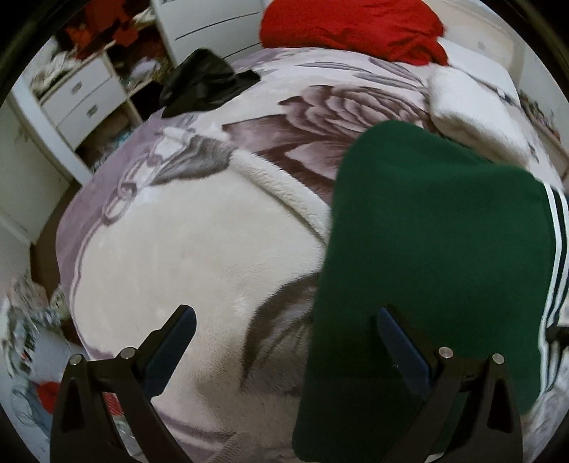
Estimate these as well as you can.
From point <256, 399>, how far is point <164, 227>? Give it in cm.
24.2 cm
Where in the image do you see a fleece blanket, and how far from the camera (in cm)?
<195, 232>, 25.8 cm
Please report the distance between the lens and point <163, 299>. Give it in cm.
22.1 cm
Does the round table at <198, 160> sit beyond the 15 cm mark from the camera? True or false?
I can't see the round table here.
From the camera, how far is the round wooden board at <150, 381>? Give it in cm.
No round wooden board in view, so I can't say.
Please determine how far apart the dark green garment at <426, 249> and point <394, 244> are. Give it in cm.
2.4 cm
